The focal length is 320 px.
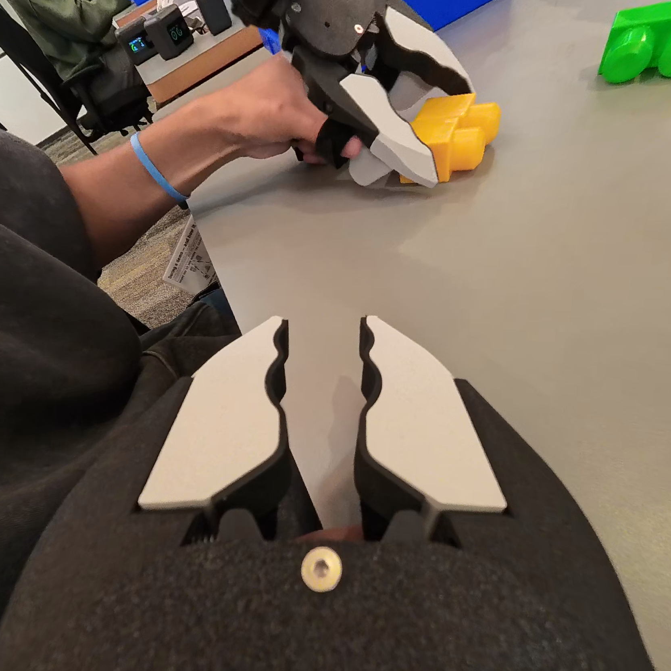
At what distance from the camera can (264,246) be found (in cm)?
28.4

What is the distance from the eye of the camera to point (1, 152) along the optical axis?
26.0 centimetres

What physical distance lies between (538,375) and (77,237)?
392mm

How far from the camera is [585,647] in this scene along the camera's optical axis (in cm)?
4.2

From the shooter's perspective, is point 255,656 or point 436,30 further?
point 436,30

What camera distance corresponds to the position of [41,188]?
280 millimetres

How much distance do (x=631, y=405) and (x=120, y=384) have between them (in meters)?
0.337

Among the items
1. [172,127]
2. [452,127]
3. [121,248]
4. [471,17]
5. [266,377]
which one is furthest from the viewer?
[471,17]

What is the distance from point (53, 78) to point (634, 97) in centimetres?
253.2

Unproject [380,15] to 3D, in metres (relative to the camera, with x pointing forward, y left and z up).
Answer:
(0.238, -0.031, 0.225)

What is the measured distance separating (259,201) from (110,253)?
0.181 m

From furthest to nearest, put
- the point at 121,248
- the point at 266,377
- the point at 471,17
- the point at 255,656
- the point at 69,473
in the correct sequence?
the point at 471,17 > the point at 121,248 > the point at 69,473 > the point at 266,377 > the point at 255,656

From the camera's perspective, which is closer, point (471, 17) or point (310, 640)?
point (310, 640)

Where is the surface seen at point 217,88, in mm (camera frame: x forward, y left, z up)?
(569, 206, 425)

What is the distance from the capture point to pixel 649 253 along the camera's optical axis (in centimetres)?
17.9

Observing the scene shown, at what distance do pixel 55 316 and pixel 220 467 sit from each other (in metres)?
0.253

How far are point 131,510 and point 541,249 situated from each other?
231mm

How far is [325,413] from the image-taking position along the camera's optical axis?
0.597 feet

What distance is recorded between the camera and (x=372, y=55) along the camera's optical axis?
0.854ft

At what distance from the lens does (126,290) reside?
1657 mm

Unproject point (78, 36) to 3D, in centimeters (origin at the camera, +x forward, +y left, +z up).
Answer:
(153.6, 121.5, 140.5)

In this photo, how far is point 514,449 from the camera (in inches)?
2.90

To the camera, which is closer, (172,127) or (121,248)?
(172,127)
